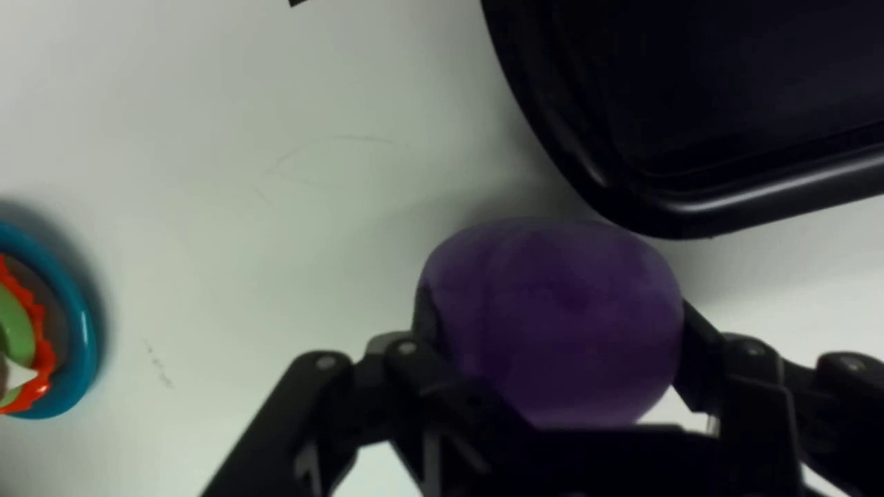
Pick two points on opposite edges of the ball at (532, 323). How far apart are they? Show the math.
True size ~ 6.3 cm
Endpoints: (442, 323), (683, 323)
Size in pixels = 683 - 442 = 241 px
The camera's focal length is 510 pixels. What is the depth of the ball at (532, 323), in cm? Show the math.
Distance = focal length * true size / size in pixels = 510 * 6.3 / 241 = 13.3 cm
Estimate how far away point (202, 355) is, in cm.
22.6
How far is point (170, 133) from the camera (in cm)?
20.8
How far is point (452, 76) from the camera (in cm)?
18.0
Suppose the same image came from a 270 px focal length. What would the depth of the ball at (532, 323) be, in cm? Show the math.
Distance = focal length * true size / size in pixels = 270 * 6.3 / 241 = 7.1 cm
